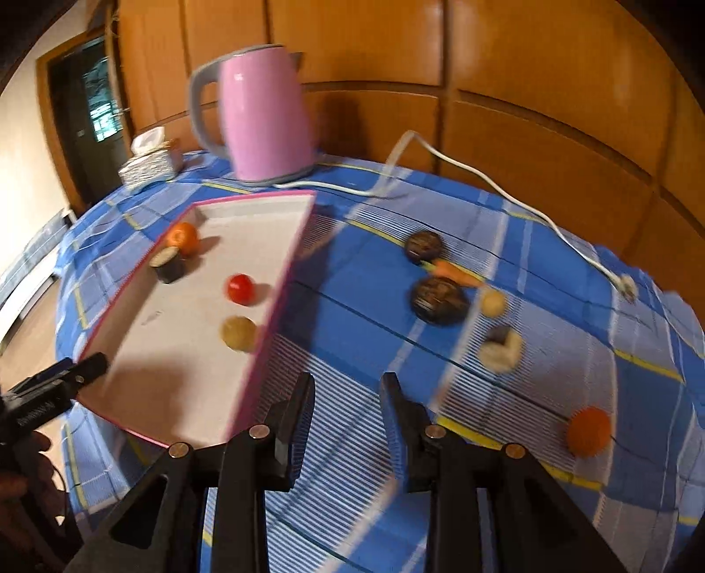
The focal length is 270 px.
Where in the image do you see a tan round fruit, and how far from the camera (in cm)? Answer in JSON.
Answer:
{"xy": [238, 333], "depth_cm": 18.3}

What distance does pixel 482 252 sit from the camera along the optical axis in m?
0.277

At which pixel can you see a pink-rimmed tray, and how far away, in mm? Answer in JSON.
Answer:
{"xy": [282, 282], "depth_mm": 203}

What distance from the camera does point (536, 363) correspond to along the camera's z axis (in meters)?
0.186

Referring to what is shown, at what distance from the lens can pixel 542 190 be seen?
1.067 feet

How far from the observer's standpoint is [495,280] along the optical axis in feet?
0.816

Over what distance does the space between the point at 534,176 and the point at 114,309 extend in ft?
1.940

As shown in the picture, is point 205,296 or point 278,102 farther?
point 278,102

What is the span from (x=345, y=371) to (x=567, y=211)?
0.436 meters

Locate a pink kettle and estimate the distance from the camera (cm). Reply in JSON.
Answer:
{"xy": [260, 115], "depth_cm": 31.0}

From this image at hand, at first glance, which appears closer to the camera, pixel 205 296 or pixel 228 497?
pixel 228 497

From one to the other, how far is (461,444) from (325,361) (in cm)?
13.8

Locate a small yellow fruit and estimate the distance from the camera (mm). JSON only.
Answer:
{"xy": [492, 303], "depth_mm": 210}

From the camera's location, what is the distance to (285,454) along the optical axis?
6.7 cm

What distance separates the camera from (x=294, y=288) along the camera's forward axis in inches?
9.52

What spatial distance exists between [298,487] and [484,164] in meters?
0.485

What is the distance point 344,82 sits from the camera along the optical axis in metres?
0.379

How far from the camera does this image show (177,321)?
0.215 metres

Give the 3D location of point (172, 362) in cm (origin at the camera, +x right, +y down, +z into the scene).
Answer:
(-14.5, 4.5, 18.7)

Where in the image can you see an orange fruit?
(588, 430)

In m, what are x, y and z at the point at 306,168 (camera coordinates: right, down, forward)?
(-0.068, -0.230, 0.402)

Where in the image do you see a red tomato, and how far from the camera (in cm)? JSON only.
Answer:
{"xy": [240, 288], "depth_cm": 21.1}

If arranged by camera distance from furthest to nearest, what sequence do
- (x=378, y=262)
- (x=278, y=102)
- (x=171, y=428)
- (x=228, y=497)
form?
(x=278, y=102), (x=378, y=262), (x=171, y=428), (x=228, y=497)
